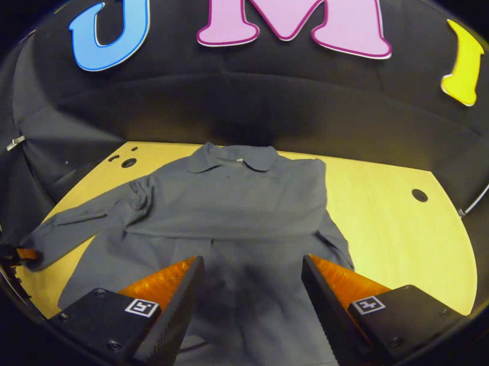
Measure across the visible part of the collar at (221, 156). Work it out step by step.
Actual span ≈ 24.7 cm
Opposite edges: (188, 157), (278, 156)
Apparent span = √((278 − 188)² + (157 − 156)²) = 90 px
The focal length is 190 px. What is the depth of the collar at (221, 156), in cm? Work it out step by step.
Distance from the camera = focal length × actual span / apparent span = 190 × 24.7 / 90 = 52.1 cm
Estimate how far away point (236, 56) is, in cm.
31.0
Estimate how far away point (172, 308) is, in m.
0.07
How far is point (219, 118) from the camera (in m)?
0.47
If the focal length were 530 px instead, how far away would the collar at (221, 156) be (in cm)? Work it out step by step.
Distance from the camera = focal length × actual span / apparent span = 530 × 24.7 / 90 = 145.5 cm
